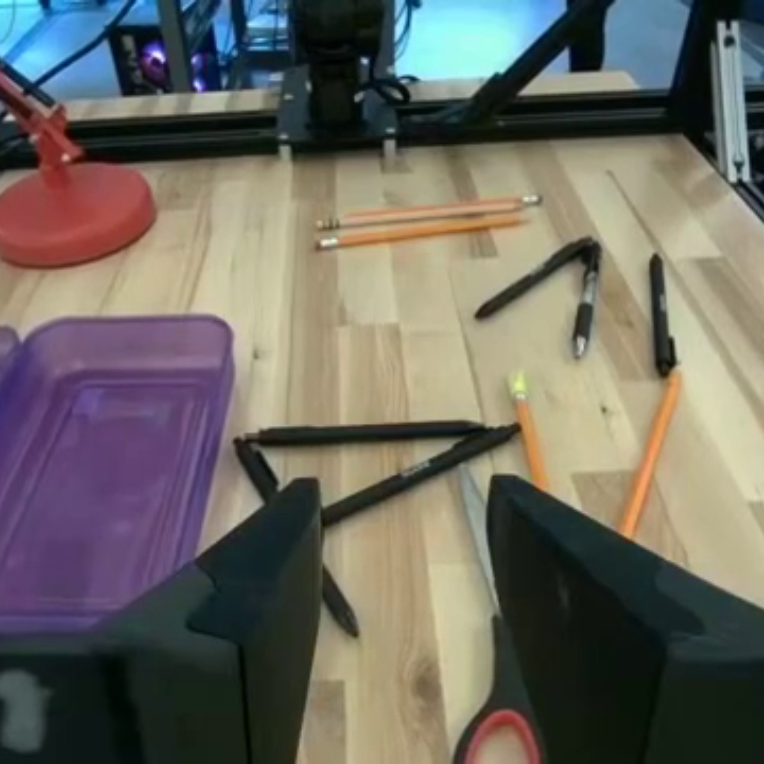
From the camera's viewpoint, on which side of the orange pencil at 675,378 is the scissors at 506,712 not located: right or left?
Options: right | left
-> right
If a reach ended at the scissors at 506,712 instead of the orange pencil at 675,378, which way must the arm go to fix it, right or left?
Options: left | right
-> right
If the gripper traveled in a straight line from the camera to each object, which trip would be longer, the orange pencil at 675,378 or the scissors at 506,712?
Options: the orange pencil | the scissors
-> the orange pencil
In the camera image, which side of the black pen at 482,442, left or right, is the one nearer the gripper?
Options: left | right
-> left
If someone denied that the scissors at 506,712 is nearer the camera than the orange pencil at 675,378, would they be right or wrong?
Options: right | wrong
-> wrong
